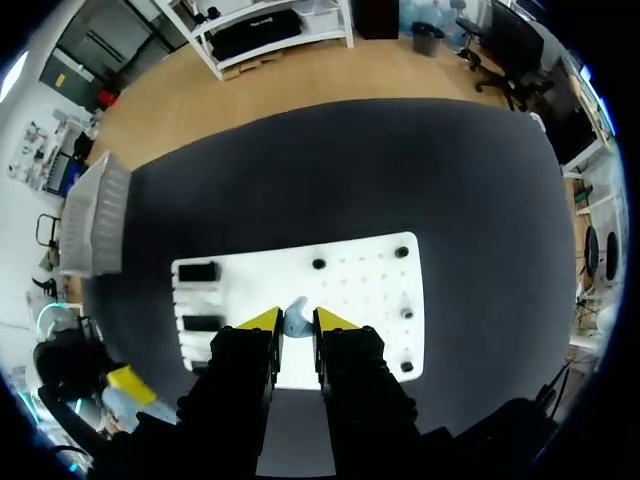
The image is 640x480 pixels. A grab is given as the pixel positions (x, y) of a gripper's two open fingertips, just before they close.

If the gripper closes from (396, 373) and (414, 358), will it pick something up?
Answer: No

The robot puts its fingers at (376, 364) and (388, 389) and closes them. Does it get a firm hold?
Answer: No

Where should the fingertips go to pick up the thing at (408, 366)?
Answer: [[401, 354], [410, 376]]

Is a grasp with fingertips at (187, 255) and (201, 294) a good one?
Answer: Yes

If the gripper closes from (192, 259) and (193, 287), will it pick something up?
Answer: Yes

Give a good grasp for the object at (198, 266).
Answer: [[203, 255], [205, 291]]

